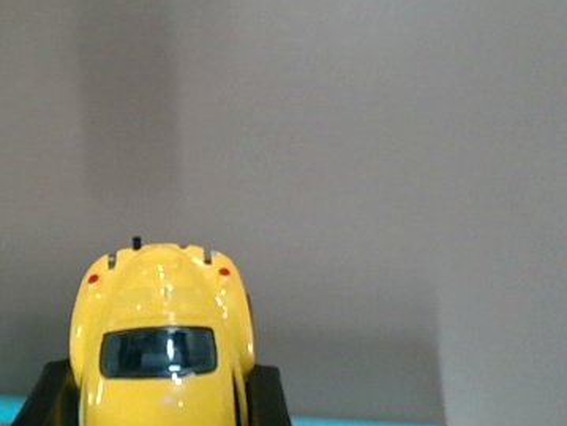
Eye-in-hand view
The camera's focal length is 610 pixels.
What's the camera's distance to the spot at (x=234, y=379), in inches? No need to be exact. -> 6 inches
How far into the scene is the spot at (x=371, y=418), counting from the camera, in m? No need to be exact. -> 0.36 metres
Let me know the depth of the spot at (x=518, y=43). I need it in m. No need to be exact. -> 0.33 metres
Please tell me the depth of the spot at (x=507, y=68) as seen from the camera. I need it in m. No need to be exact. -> 0.33 metres
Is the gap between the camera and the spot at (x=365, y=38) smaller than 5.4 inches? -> no
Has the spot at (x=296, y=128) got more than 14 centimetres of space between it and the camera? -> yes
